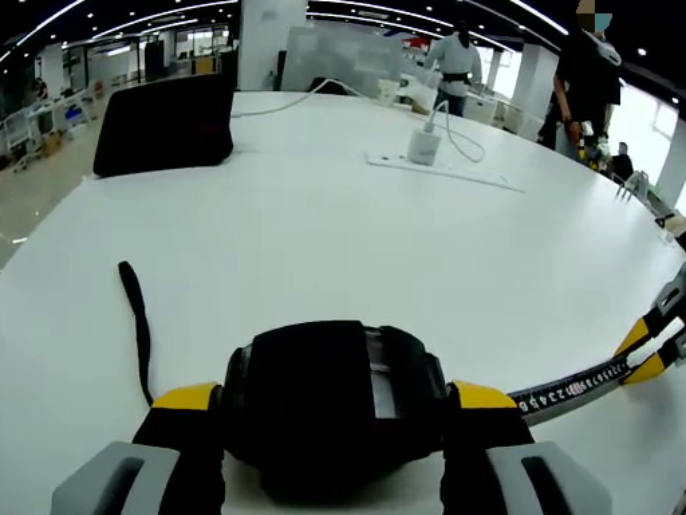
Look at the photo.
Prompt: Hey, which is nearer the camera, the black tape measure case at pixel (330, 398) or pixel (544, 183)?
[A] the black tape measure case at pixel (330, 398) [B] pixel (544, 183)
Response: [A]

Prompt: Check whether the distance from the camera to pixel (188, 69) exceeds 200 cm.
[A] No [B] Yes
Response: [B]

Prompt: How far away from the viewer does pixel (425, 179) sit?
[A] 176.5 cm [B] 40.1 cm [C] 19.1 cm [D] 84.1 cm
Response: [B]

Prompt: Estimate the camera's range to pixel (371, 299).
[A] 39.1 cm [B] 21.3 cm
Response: [B]

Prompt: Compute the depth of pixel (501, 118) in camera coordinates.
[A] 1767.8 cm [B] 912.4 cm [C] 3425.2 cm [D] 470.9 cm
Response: [D]

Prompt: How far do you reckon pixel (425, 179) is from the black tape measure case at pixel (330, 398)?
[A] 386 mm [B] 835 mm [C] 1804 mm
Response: [A]

